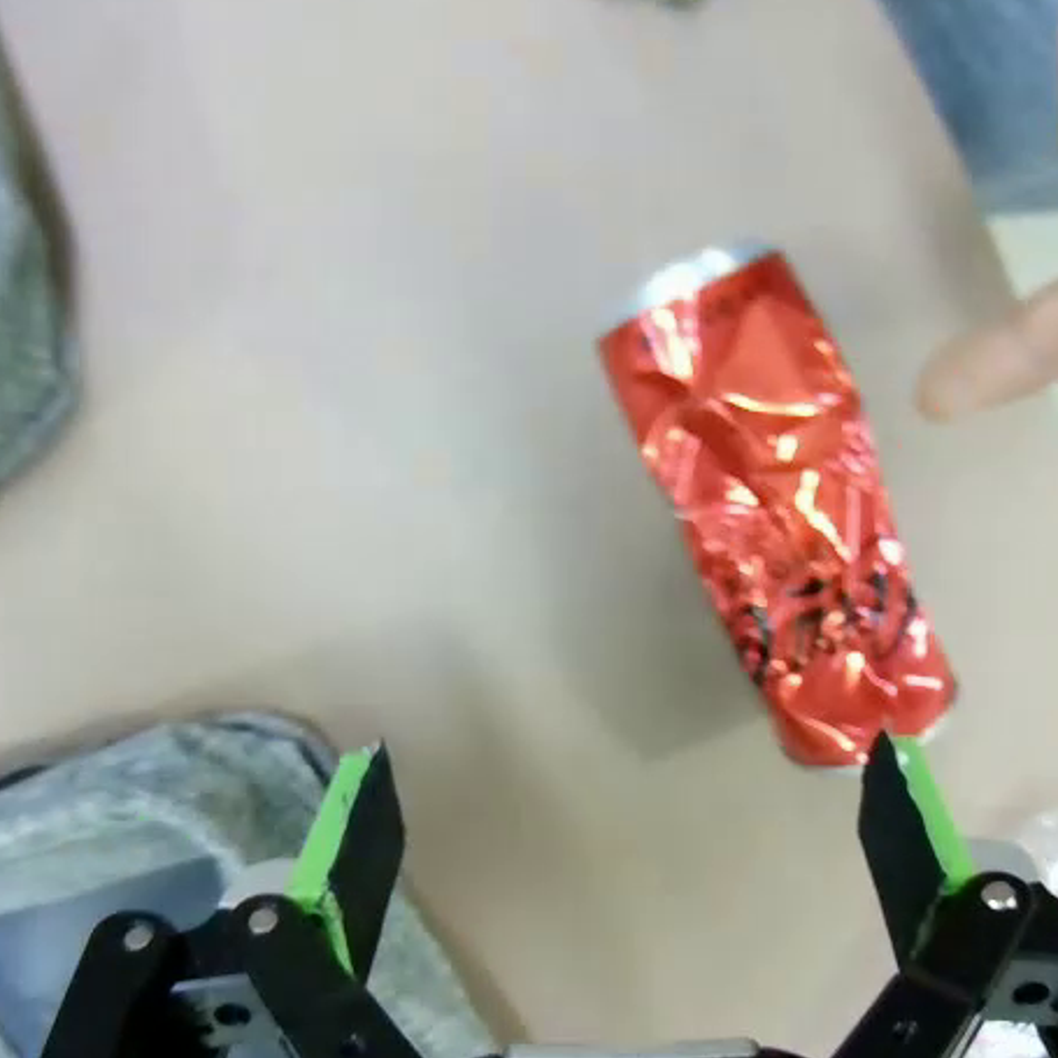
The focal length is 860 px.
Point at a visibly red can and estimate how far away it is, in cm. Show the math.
Position in the image: (731, 377)
Endpoints: (689, 547), (876, 464)
Span in pixels = √((876 − 689)² + (547 − 464)²) = 205 px
True span ≈ 4.7 cm
Depth = focal length × true span ÷ span in pixels = 860 × 4.7 ÷ 205 = 19.7 cm
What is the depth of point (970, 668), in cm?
23.8
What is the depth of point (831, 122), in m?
0.221
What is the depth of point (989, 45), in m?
0.293
